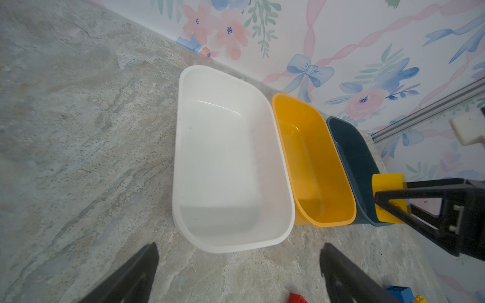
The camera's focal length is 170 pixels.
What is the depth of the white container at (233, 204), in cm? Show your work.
Actual span ≈ 24.2 cm
Edges: (233, 77), (233, 251)
Span in the image = 251 - 77 = 174 px
Distance = focal length * actual span / span in the image = 170 * 24.2 / 174 = 23.6 cm
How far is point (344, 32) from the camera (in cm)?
39.0
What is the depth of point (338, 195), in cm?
34.4
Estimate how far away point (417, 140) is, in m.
0.641
